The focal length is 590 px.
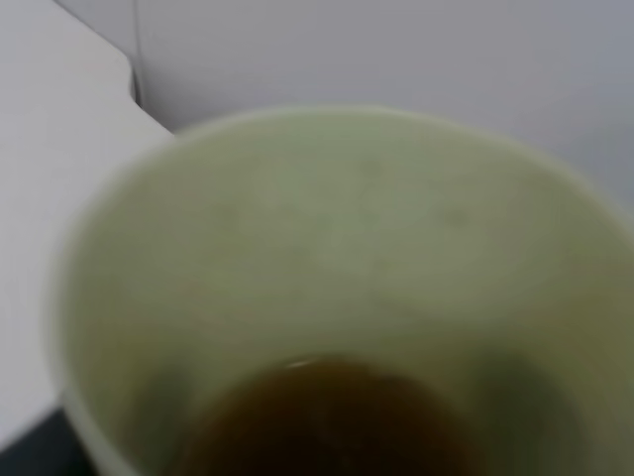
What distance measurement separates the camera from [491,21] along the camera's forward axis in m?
0.263

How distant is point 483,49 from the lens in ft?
0.890

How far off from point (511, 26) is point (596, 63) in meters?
0.039

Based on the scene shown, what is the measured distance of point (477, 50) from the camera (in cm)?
27.3

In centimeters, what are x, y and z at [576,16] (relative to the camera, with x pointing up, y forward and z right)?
(9.0, 24.0, 10.4)

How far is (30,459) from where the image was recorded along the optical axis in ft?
0.264

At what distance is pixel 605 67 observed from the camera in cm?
24.2

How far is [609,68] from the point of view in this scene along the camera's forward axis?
0.791ft

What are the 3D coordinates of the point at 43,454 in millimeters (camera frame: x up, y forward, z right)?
(-30, 84, -38)

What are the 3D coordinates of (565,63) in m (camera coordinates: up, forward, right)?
(0.074, 0.252, 0.104)

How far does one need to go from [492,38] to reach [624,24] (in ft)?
0.176

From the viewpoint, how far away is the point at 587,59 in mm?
245

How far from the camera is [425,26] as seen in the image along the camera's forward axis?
11.16 inches

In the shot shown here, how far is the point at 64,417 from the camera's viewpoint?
0.298 ft

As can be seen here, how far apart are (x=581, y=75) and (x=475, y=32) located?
5.0cm
